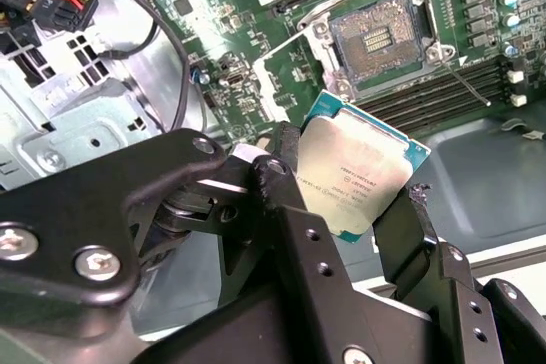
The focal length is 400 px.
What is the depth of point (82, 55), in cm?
29.1
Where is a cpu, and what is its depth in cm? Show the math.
Location: (355, 178)
Edge pixels: (299, 142), (393, 198)
Size in the image = √((393 − 299)² + (198 − 142)²) = 109 px
Physical size ≈ 4.1 cm
Distance from the camera = focal length × physical size / size in the image = 400 × 4.1 / 109 = 15.0 cm
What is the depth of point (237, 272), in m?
0.10
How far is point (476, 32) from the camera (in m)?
0.28
